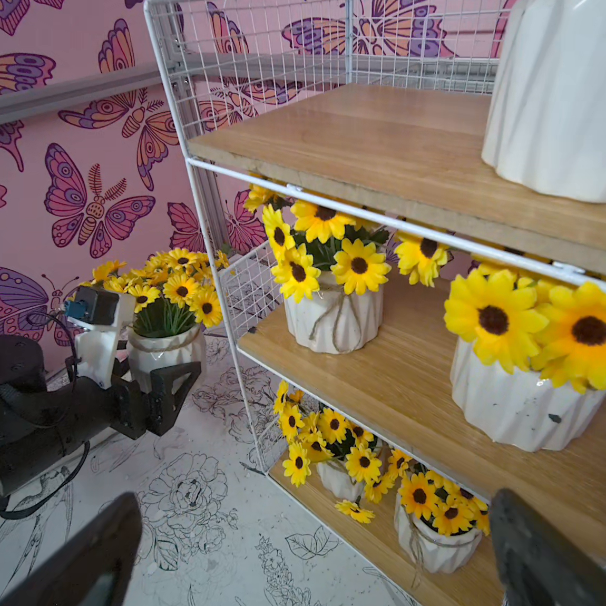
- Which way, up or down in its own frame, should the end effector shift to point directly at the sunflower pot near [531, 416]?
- down
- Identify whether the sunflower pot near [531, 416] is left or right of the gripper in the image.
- right
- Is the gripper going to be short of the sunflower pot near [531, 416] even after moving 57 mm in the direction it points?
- yes
